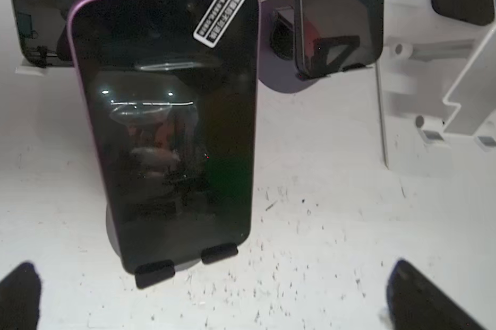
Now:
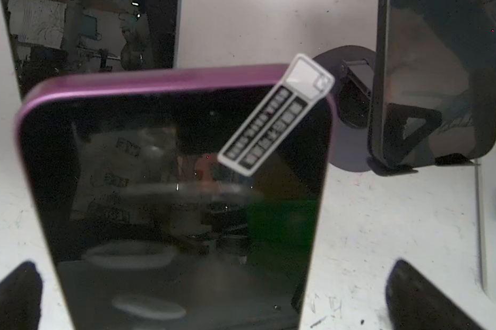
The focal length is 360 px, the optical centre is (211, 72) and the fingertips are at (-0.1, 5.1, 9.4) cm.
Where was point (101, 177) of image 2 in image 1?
[123, 57]
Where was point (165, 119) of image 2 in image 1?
[160, 13]
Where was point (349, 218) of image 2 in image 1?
[288, 128]
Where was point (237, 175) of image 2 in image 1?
[206, 47]
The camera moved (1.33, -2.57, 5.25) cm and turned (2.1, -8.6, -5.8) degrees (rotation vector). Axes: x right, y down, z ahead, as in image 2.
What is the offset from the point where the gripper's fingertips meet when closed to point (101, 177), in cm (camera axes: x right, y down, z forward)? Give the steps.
Same point in image 1: (123, 57)
Lens distortion: small
Without the rotation = (123, 57) rotated by (-2.1, 8.6, 5.8) degrees = (180, 65)
Parallax in y = 65 − 177 = -112 px
Pixels from centre = 65 − 72 = -7 px
Depth = (focal length × move down − pixels from centre × move ahead) ÷ parallax = (360 × (-2.57) − (-7) × 5.25) ÷ (-112) = (-925.2 − (-36.75)) ÷ (-112) = -888.45 ÷ (-112) = 7.9 cm
Right of the camera = (x − centre x) × depth ÷ focal length = (101 − 211) × 7.9 ÷ 360 = -2.4 cm
Down from the camera = (y − centre y) × depth ÷ focal length = (177 − 72) × 7.9 ÷ 360 = 2.3 cm
From the fingertips = (right, down, depth) − fingertips = (-2.4, 2.3, 7.9) − (-0.1, 5.1, 9.4) = (-2.3, -2.8, -1.5) cm
Between the fingers? no
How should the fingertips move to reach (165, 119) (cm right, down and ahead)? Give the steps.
Same point in image 1: (160, 13)
Lens distortion: small, but non-square pixels can throw off triangulation
Depth ≈ 7.7 cm
Right of the camera = (x − centre x) × depth ÷ focal length = (165 − 211) × 7.7 ÷ 360 = -1.0 cm
Down from the camera = (y − centre y) × depth ÷ focal length = (119 − 72) × 7.7 ÷ 360 = 1.0 cm
From the fingertips = (right, down, depth) − fingertips = (-1.0, 1.0, 7.7) − (-0.1, 5.1, 9.4) = (-0.9, -4.1, -1.7) cm
Between the fingers? no
